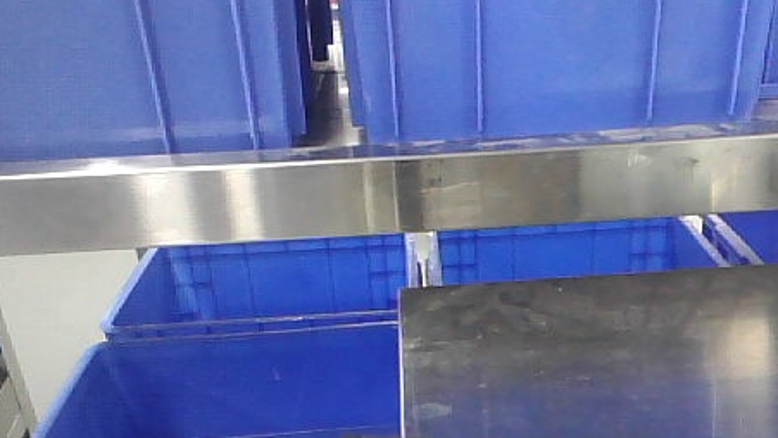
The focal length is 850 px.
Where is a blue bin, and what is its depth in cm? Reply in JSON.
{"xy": [475, 35], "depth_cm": 62.8}
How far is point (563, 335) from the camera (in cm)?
56.5
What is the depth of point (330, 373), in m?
1.171
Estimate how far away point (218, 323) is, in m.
1.137
